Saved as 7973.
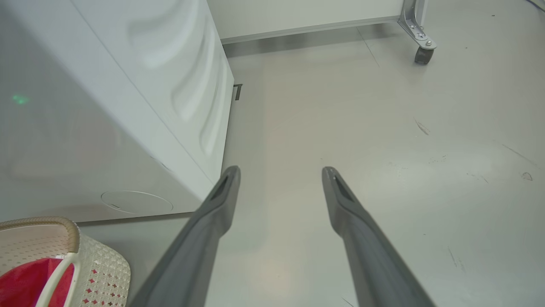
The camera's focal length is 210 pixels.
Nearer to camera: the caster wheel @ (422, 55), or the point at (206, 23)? The point at (206, 23) is nearer.
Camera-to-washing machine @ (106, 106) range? The camera is 18.4 centimetres from the washing machine @ (106, 106).
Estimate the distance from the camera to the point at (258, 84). Maybe 64.3 centimetres.
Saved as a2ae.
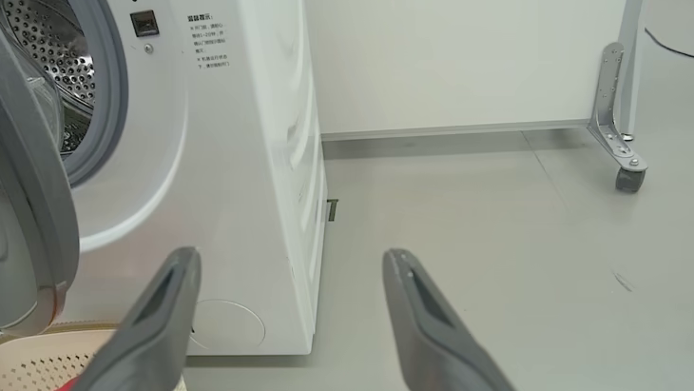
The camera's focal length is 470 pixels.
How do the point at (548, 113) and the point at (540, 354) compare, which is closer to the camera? The point at (540, 354) is nearer the lens.
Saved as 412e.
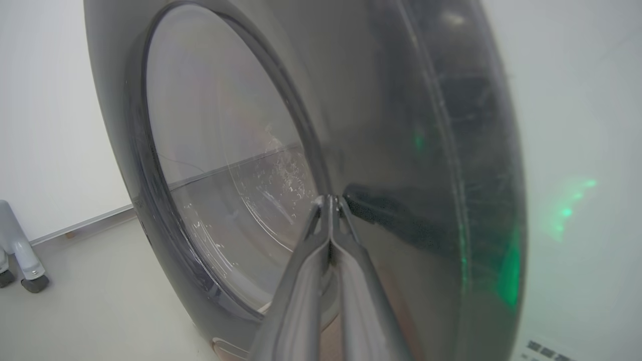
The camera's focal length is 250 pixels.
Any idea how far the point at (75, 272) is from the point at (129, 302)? About 23.2 centimetres.
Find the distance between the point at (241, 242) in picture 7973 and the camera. Looks like 36.2 centimetres.
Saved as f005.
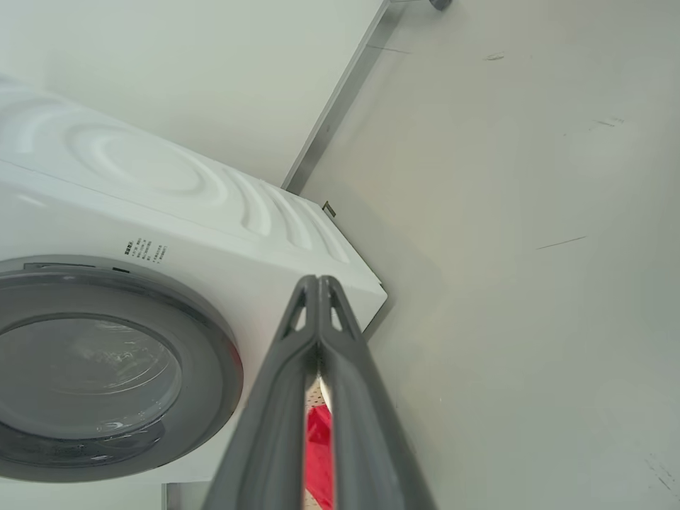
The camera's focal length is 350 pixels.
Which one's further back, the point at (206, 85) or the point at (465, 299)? That would be the point at (206, 85).
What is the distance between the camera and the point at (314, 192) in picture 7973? Estimated at 39.7 centimetres.
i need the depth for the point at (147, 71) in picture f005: 66.7 centimetres, roughly.
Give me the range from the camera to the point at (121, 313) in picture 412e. The camera is 57.4 centimetres from the point at (121, 313) in picture 412e.
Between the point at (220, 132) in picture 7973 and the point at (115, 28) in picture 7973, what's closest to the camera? The point at (115, 28) in picture 7973.
